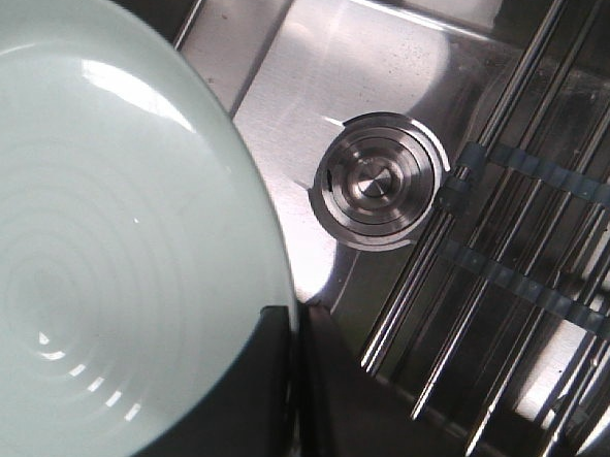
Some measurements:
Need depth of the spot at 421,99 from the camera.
~48.2 centimetres
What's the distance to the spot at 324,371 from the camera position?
~8.7 centimetres
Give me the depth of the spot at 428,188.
~47.7 centimetres
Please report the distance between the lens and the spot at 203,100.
~13.0 centimetres
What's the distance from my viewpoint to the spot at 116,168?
~14.4 centimetres
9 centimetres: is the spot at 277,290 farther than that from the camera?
Yes
